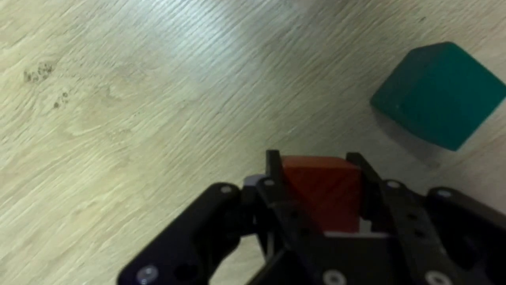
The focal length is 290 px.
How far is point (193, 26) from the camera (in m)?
0.218
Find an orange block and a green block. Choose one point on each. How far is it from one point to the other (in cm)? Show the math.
Orange block: at (326, 190), depth ≈ 14.1 cm
Green block: at (454, 94), depth ≈ 17.6 cm
Gap in the image plane ≈ 10.1 cm
Depth gap = 17.6 - 14.1 = 3.5 cm
Straight-line distance = sqrt(gap in the image plane^2 + depth gap^2) = sqrt(10.1^2 + 3.5^2) = 10.7 cm
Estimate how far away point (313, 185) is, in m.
0.141
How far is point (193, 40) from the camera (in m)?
0.220
